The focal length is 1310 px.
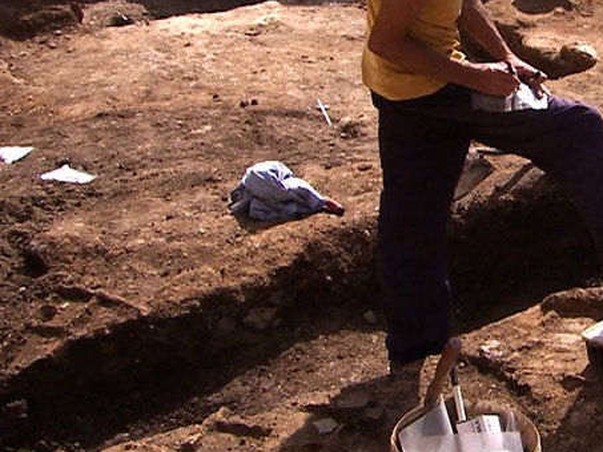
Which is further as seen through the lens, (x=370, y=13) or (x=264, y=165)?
(x=264, y=165)

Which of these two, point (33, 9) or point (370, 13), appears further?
point (33, 9)

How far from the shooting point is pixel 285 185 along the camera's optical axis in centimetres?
507

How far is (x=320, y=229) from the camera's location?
16.2 feet

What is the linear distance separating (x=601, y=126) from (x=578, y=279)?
66.0 inches

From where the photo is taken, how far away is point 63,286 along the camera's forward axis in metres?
4.77

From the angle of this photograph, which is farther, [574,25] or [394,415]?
[574,25]

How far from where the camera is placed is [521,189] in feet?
17.2

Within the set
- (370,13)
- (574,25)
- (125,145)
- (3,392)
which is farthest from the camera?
(574,25)

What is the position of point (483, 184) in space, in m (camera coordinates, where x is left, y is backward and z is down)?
(-0.73, -5.26, -0.17)

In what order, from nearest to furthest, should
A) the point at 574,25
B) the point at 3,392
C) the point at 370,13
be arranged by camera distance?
the point at 370,13 → the point at 3,392 → the point at 574,25

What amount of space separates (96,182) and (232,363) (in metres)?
1.14

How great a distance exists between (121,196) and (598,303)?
1994 mm

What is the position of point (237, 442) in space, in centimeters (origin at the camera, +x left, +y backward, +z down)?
(18, -391, 63)

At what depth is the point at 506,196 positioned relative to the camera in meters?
5.20

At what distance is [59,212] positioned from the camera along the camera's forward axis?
206 inches

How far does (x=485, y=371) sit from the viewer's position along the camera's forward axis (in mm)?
4073

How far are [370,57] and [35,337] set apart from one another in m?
1.56

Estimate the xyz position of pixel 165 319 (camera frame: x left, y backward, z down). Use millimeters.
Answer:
(457, -4622, 319)

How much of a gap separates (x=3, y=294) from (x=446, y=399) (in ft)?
6.52

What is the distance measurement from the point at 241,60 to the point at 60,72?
88cm

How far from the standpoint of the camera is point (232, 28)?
7.08m

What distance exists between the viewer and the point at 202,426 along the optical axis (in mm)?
4031
